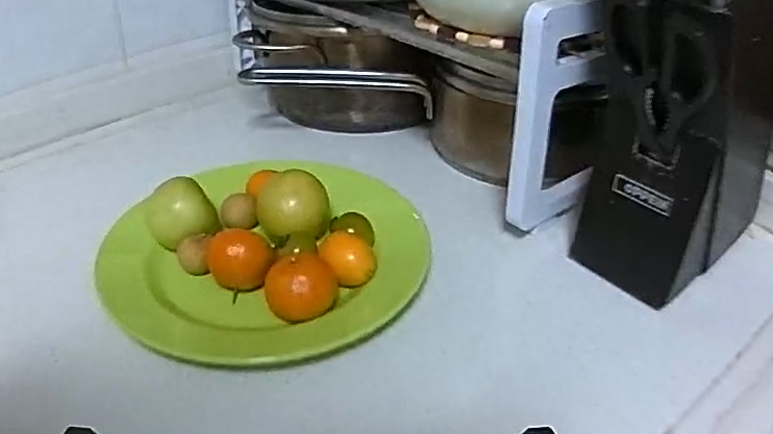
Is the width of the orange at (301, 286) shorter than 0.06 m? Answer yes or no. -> yes
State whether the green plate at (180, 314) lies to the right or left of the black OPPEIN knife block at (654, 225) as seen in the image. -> left
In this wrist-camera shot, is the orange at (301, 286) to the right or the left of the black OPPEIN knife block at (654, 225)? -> left
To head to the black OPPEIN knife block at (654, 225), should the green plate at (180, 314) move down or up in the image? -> up
